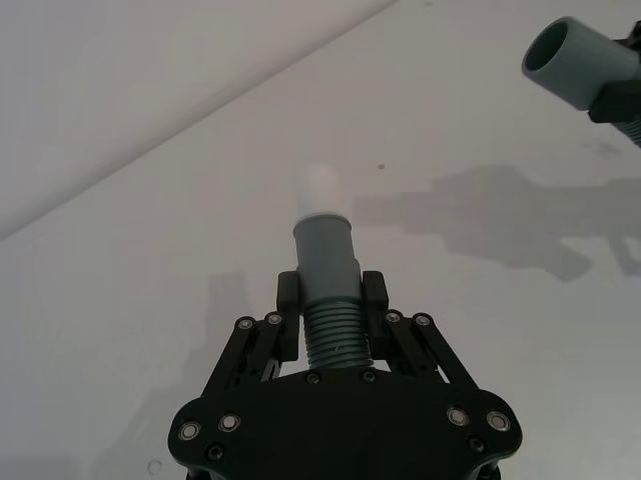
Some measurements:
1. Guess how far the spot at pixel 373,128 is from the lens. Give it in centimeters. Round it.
35 cm
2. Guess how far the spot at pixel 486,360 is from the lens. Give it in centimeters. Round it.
24 cm
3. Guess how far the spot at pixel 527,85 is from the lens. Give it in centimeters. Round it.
40 cm
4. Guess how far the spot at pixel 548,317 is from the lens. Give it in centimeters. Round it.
25 cm
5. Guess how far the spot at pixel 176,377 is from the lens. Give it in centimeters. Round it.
22 cm
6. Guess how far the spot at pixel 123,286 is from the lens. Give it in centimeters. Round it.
25 cm
